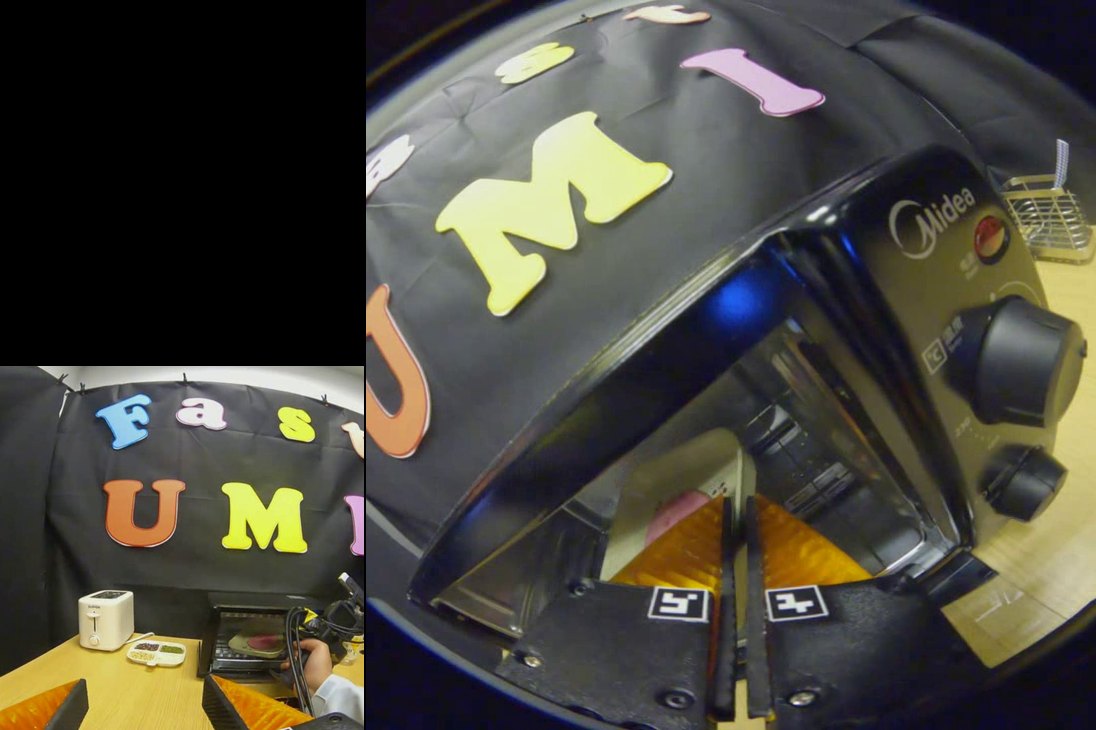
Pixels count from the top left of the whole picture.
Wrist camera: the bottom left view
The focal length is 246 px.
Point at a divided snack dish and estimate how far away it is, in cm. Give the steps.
Location: (158, 652)
Edges: (126, 653), (186, 653)
Size in pixels = 186 − 126 = 60 px
True size ≈ 15.0 cm
Distance from the camera = focal length × true size / size in pixels = 246 × 15.0 / 60 = 61.5 cm
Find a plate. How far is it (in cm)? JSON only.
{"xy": [257, 644], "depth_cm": 53.3}
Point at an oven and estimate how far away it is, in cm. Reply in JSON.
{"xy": [247, 603], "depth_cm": 48.4}
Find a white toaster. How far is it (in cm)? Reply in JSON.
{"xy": [106, 619], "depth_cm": 61.2}
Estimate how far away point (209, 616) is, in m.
0.47
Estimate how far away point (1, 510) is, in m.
0.73
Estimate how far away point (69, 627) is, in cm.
95.2
